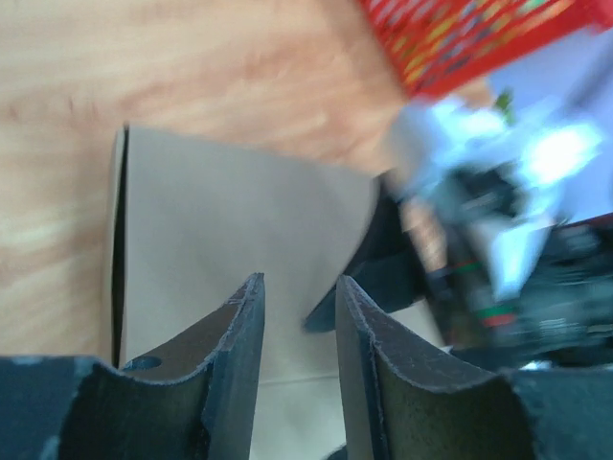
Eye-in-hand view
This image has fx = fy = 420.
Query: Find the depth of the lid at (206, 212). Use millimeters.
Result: 288 mm or so.
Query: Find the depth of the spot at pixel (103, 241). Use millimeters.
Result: 321 mm or so.
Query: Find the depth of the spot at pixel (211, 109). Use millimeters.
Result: 398 mm or so.
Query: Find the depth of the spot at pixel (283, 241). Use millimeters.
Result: 311 mm or so.
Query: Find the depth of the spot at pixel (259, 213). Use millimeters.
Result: 310 mm or so.
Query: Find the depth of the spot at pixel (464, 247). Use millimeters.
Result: 178 mm or so.
